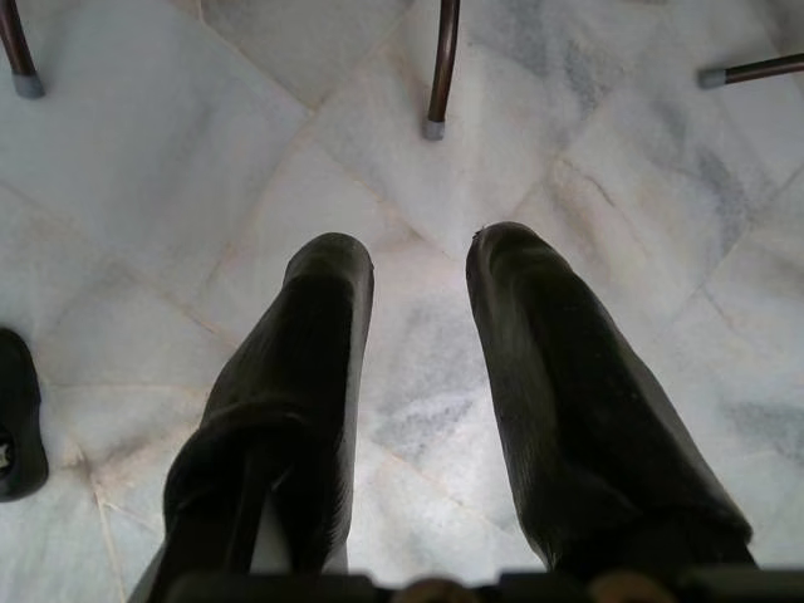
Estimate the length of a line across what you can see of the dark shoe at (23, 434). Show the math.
Physical size ≈ 17.4 cm
Edges: (23, 343), (23, 495)
Apparent size = 495 - 343 = 152 px
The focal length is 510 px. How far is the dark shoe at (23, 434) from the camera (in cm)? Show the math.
Depth = focal length × physical size / apparent size = 510 × 17.4 / 152 = 58.4 cm
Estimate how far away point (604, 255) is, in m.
0.690
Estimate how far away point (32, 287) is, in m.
0.585
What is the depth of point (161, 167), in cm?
60.3
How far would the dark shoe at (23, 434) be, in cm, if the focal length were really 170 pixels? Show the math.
Depth = focal length × physical size / apparent size = 170 × 17.4 / 152 = 19.5 cm
